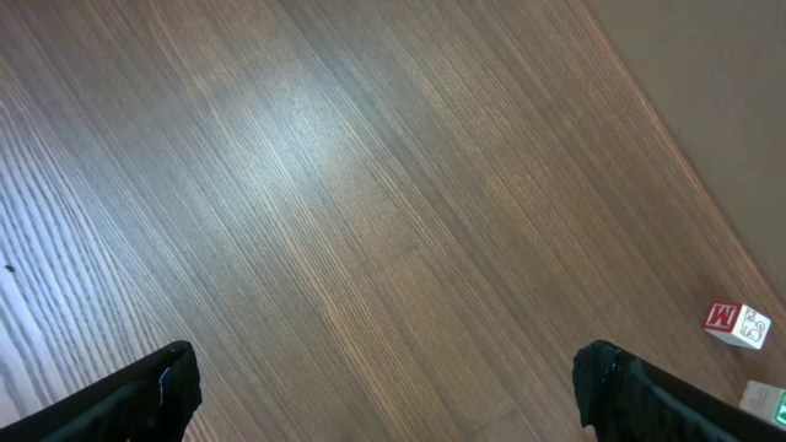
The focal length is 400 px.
The Euclidean distance from the gripper fingertips to the cube at column 735, row 323 is 15.6 in.
